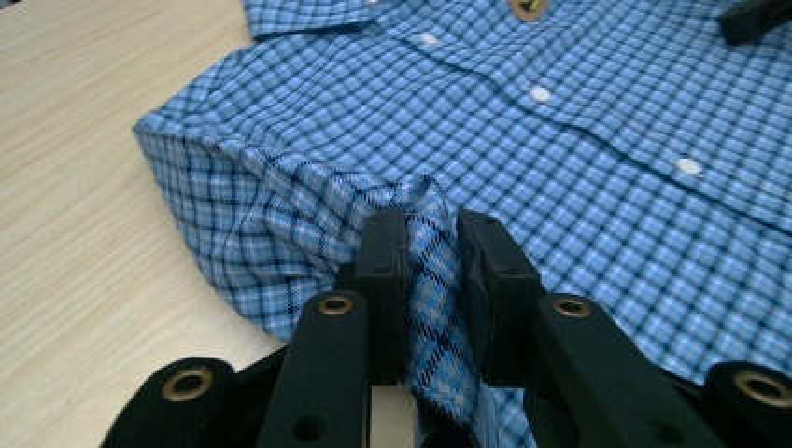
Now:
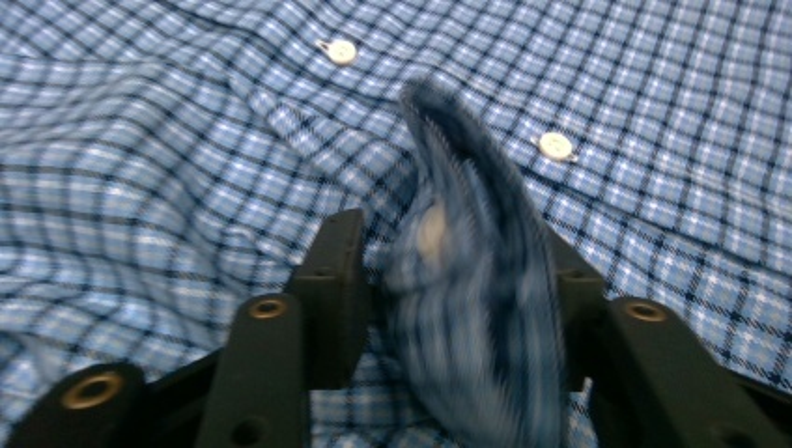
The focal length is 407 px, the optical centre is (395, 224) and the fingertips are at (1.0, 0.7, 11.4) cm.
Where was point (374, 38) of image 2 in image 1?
[560, 89]
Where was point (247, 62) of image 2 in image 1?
[479, 93]
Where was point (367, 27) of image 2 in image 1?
[555, 82]
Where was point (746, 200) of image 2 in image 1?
out of view
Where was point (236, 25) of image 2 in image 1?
[473, 70]
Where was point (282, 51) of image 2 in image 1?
[502, 89]
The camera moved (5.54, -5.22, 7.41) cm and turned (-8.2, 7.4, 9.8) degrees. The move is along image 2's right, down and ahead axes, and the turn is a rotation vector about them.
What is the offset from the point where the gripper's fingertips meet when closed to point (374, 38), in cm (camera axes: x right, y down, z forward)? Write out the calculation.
Match in image 1: (560, 89)
Lens distortion: small
Without the rotation = (560, 89) rotated by (8.2, -7.4, -9.8) degrees = (480, 5)
Parallax in x = 480 − 374 = 106 px
Pixels from centre = 480 − 395 = 85 px
Depth = (focal length × move right − pixels from centre × move ahead) / parallax = (407 × 5.54 − 85 × 7.41) / 106 = (2254.78 − 629.85) / 106 = 1624.93 / 106 = 15.3 cm
Right of the camera = (x − centre x) × depth / focal length = (374 − 395) × 15.3 / 407 = -0.8 cm
Down from the camera = (y − centre y) × depth / focal length = (38 − 224) × 15.3 / 407 = -7.0 cm
From the fingertips = (right, down, depth) − fingertips = (-0.8, -7.0, 15.3) − (1.0, 0.7, 11.4) = (-1.8, -7.7, 3.9) cm
If I closed now, would that point be between the fingertips? no
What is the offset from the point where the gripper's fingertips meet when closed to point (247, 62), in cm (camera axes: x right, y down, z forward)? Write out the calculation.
Match in image 1: (479, 93)
Lens distortion: small
Without the rotation = (479, 93) rotated by (8.2, -7.4, -9.8) degrees = (399, 19)
Parallax in x = 399 − 247 = 152 px
Pixels from centre = 399 − 395 = 4 px
Depth = (focal length × move right − pixels from centre × move ahead) / parallax = (407 × 5.54 − 4 × 7.41) / 152 = (2254.78 − 29.64) / 152 = 2225.14 / 152 = 14.6 cm
Right of the camera = (x − centre x) × depth / focal length = (247 − 395) × 14.6 / 407 = -5.3 cm
Down from the camera = (y − centre y) × depth / focal length = (62 − 224) × 14.6 / 407 = -5.8 cm
From the fingertips = (right, down, depth) − fingertips = (-5.3, -5.8, 14.6) − (1.0, 0.7, 11.4) = (-6.3, -6.5, 3.2) cm
If I closed now, would that point be between the fingertips? no
